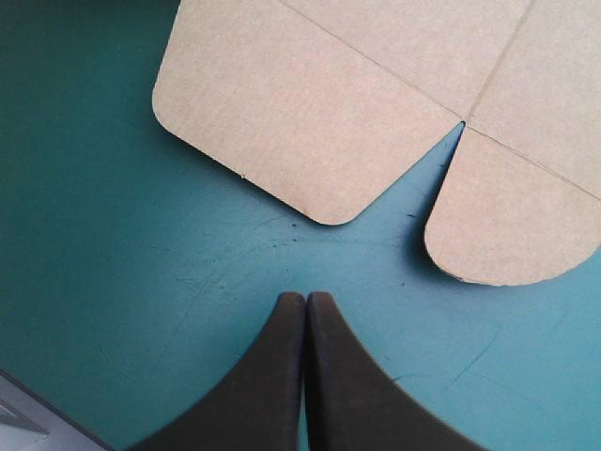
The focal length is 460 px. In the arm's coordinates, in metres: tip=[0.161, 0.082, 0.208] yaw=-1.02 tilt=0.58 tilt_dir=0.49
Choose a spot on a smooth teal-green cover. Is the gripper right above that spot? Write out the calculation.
Smooth teal-green cover: at (146, 260)
Where the gripper would land: (290, 316)
Offset right in the image ≈ -0.078 m
Offset up in the image ≈ 0.029 m
Image right, in the arm's axes = (cos(yaw), sin(yaw)) = (cos(-1.02), sin(-1.02)) = (0.523, -0.852)
Image up, in the arm's axes = (-sin(yaw), cos(yaw)) = (0.852, 0.523)
Move = offset right × image right + offset up × image up = -0.078 × (0.523, -0.852) + 0.029 × (0.852, 0.523) = (-0.016, 0.082) m
Goal = tip + move = (0.161, 0.082) + (-0.016, 0.082) = (0.145, 0.164) m
Distance to move = √((-0.016)² + 0.082²) = 0.084 m
Lined up (within 0.02 m)? 0.084 ≥ 0.02, so no
